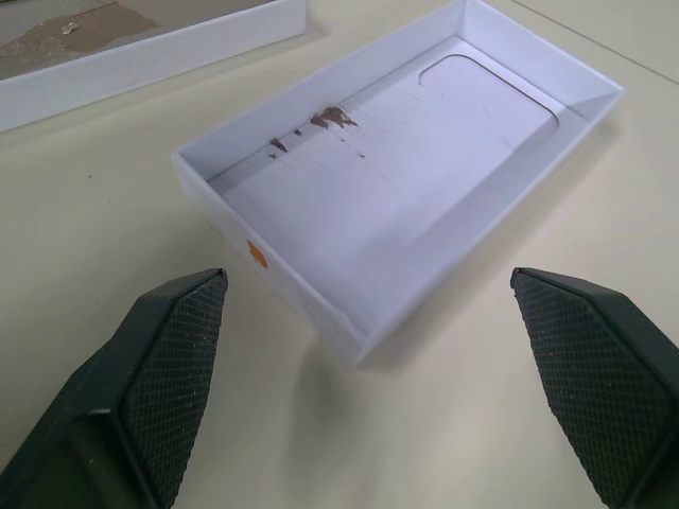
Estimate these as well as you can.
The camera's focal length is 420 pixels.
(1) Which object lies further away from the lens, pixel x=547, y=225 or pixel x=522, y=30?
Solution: pixel x=522, y=30
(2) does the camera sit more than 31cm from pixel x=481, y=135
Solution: no
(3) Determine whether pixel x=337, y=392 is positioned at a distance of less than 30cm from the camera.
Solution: yes
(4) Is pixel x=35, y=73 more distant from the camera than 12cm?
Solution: yes
